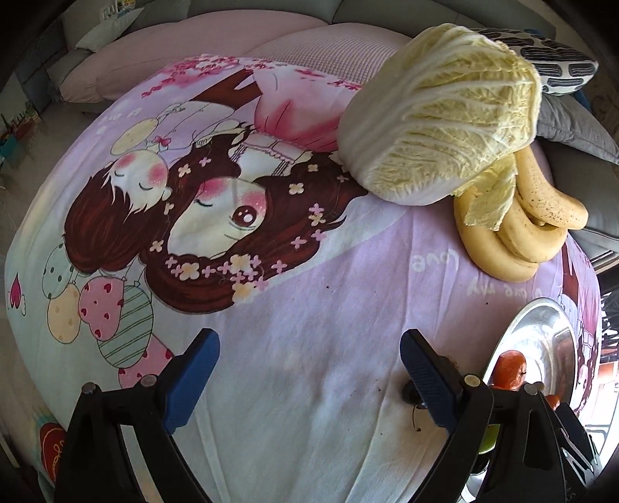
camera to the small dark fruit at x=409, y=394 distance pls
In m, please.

Maybe 0.148 m.

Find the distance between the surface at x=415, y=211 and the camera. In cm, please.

The surface at x=415, y=211 sits about 20.2 cm away.

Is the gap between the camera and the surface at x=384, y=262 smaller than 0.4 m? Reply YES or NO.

YES

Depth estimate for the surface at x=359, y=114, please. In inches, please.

Roughly 5.4 in.

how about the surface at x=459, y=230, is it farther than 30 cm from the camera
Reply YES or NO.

NO

